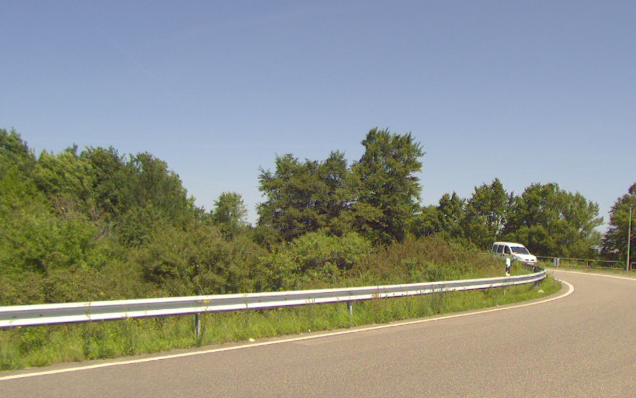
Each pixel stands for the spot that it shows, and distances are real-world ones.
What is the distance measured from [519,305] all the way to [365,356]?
8.45 metres

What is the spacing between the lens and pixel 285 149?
47.5 m

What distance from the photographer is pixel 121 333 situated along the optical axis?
33.3 feet

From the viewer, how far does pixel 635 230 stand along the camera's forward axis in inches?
2225

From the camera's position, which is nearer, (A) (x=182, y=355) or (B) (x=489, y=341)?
(A) (x=182, y=355)

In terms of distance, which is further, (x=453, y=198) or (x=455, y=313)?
(x=453, y=198)

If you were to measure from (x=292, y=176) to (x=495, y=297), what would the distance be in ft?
92.0

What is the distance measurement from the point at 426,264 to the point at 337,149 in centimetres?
2310

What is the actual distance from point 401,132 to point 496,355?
3977 cm

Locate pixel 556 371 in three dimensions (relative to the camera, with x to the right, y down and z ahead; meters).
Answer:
(2.92, 2.02, 7.11)

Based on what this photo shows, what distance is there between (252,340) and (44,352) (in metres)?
3.13

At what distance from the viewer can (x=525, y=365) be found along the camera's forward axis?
7.49 m

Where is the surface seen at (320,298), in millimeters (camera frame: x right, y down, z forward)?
(66, 2005, 12457)

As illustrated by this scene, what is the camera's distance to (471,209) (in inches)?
2729

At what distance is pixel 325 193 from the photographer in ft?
142

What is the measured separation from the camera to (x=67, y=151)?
6980cm

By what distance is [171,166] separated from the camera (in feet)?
254

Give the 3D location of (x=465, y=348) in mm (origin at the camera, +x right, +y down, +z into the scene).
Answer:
(2199, 2137, 8734)

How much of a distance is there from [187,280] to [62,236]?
17893 millimetres

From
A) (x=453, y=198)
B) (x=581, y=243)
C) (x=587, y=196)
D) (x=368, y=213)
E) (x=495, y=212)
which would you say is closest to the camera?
(x=368, y=213)

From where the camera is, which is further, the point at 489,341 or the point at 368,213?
the point at 368,213

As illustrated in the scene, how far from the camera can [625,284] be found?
23022mm

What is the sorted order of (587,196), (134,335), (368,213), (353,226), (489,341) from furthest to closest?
(587,196) → (353,226) → (368,213) → (134,335) → (489,341)
